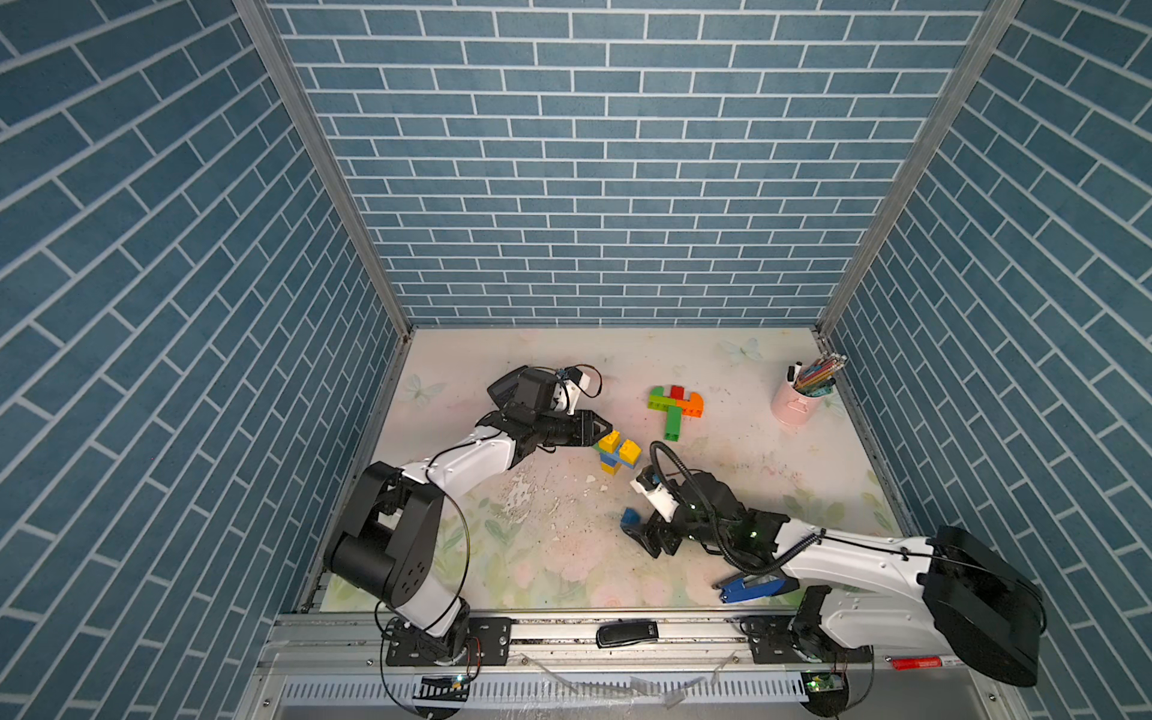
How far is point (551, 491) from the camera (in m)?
0.929
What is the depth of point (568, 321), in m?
1.267
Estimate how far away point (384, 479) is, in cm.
47.2
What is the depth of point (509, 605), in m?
0.792
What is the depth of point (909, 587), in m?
0.462
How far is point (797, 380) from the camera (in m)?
1.006
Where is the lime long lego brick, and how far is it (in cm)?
(659, 403), 105.9 cm
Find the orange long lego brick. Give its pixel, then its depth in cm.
(694, 407), 104.3 cm
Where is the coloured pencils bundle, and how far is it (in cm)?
(815, 379), 97.0 cm
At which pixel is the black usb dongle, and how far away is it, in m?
(621, 632), 0.733 m
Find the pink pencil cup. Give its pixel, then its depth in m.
(794, 407), 0.983 m
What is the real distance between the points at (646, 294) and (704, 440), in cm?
41.7
